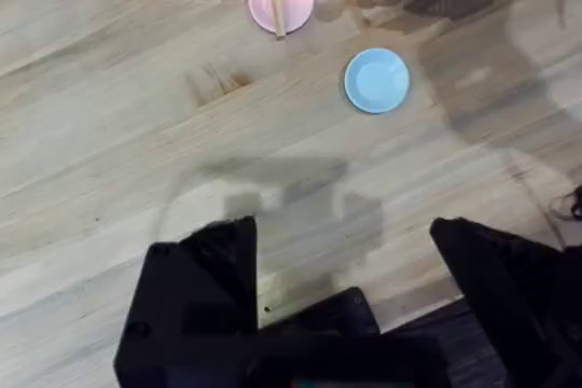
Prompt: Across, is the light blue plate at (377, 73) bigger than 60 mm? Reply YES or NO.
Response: YES

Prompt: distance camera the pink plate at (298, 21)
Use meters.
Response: 0.480 m

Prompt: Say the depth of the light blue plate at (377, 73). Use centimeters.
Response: 48.6 cm

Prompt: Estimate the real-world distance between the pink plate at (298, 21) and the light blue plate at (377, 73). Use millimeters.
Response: 118 mm

